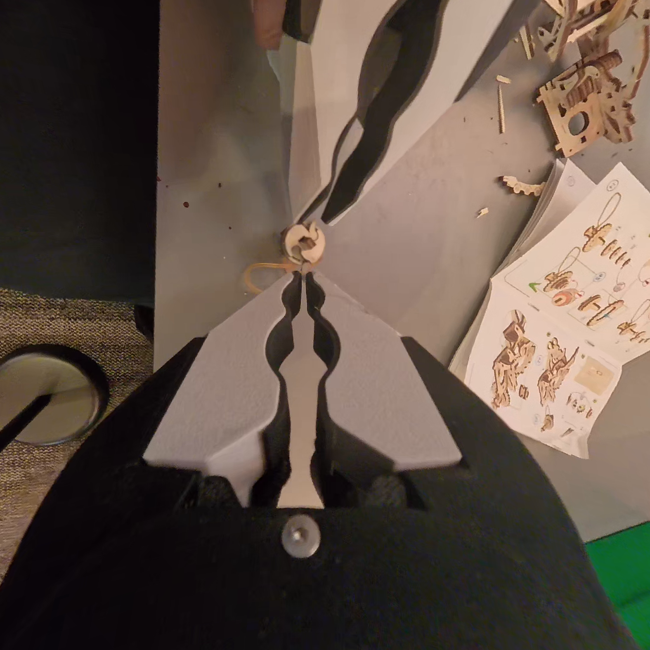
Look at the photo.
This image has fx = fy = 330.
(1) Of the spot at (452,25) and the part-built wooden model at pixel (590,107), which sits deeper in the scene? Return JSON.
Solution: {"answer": "part-built wooden model at pixel (590,107)"}
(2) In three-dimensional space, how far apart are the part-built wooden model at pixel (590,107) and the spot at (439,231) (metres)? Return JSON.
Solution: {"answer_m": 0.121}
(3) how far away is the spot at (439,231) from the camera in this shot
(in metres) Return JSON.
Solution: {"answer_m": 0.210}
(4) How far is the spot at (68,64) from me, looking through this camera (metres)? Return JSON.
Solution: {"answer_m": 0.145}
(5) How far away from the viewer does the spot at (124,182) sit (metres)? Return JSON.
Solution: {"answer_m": 0.184}
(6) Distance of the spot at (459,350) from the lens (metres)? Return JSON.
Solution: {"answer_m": 0.231}
